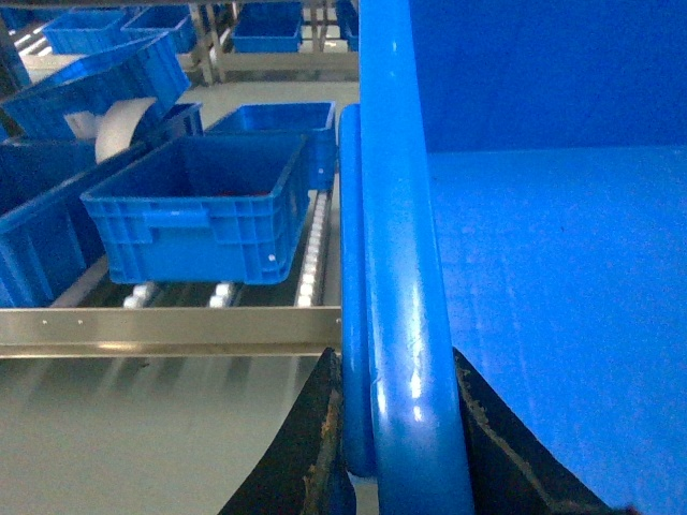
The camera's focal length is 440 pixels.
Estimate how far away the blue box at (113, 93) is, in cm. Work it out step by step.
Actual size ≈ 45.0 cm
Opposite edges: (20, 124), (182, 72)
Size in the image = √((182 − 20)² + (124 − 72)²) = 170 px
Depth = focal length × actual size / size in the image = 440 × 45.0 / 170 = 116.5 cm
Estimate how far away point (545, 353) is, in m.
0.237
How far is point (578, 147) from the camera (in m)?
0.299
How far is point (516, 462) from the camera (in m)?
0.065
